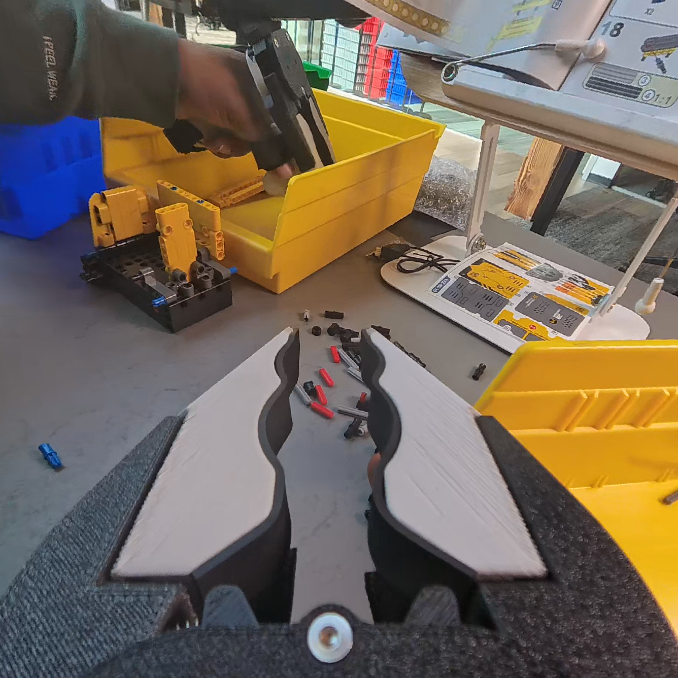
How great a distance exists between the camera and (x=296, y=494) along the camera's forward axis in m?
0.214

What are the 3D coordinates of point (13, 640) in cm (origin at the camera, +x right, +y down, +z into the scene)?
(-4.3, 4.0, 5.1)

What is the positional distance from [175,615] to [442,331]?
12.50 inches

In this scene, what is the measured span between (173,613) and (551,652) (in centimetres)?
5.2

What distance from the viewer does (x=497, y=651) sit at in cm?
4.7

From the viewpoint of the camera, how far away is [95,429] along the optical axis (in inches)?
9.06

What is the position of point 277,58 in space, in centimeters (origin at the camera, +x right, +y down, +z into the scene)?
(-4.7, -21.1, 33.0)

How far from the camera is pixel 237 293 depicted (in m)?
0.355

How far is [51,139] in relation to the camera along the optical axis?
0.365 metres

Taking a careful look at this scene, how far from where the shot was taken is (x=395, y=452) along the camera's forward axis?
8.4 cm

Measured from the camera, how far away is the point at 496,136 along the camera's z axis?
0.357 meters

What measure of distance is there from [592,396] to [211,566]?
0.190 metres

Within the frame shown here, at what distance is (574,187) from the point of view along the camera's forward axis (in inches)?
126.00

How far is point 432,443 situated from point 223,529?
0.045 metres

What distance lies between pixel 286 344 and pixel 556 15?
290 millimetres

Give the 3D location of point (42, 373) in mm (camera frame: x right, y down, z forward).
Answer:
(-189, 23, 258)

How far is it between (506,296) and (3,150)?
1.401 feet

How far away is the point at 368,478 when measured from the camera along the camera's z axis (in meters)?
0.221
